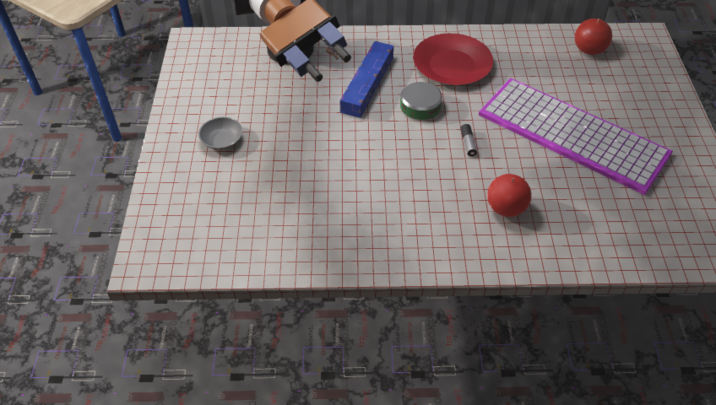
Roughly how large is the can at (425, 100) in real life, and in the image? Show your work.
Real size ≈ 8.2 cm
Endpoints: (400, 100), (441, 100)
Apparent size = 441 - 400 = 41 px
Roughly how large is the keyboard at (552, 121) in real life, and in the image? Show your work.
Real size ≈ 35.6 cm
Endpoints: (494, 94), (659, 173)
Apparent size = √((659 - 494)² + (173 - 94)²) = 183 px
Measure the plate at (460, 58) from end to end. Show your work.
Real size ≈ 17.2 cm
Endpoints: (413, 58), (492, 58)
Apparent size = 492 - 413 = 79 px
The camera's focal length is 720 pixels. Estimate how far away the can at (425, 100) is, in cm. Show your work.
Depth = focal length × real size / apparent size = 720 × 8.2 / 41 = 144.0 cm
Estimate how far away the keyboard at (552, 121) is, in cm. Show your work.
Depth = focal length × real size / apparent size = 720 × 35.6 / 183 = 140.1 cm
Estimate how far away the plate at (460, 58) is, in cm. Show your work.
Depth = focal length × real size / apparent size = 720 × 17.2 / 79 = 156.8 cm
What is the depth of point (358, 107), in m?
1.446
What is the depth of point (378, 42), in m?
1.567
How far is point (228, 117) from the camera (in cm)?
143.8
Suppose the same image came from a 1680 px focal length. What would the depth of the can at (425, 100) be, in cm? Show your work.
Depth = focal length × real size / apparent size = 1680 × 8.2 / 41 = 336.0 cm
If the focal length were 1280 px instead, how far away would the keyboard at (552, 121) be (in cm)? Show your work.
Depth = focal length × real size / apparent size = 1280 × 35.6 / 183 = 249.0 cm
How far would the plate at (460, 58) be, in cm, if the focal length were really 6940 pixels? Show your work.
Depth = focal length × real size / apparent size = 6940 × 17.2 / 79 = 1511.0 cm
